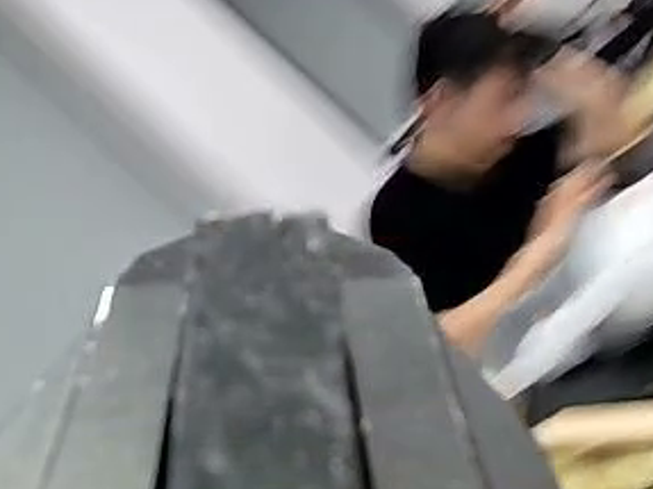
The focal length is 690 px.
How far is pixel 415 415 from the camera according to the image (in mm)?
67

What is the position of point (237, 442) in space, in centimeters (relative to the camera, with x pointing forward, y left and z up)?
(6.3, 0.8, -1.8)

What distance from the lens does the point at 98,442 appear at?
0.063 m

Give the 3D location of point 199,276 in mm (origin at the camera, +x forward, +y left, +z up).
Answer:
(75, 14, -4)

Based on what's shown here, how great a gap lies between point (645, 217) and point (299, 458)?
643 millimetres

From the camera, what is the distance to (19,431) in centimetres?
6.6

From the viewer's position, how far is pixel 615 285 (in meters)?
0.636

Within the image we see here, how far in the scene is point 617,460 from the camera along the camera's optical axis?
2.018 feet

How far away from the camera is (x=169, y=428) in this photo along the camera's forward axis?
0.064 metres

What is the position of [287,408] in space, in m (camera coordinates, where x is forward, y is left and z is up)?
(0.066, 0.004, -0.015)

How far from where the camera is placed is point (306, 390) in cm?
6.7

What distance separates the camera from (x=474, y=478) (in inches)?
2.50

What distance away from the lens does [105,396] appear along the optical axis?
6.6 centimetres
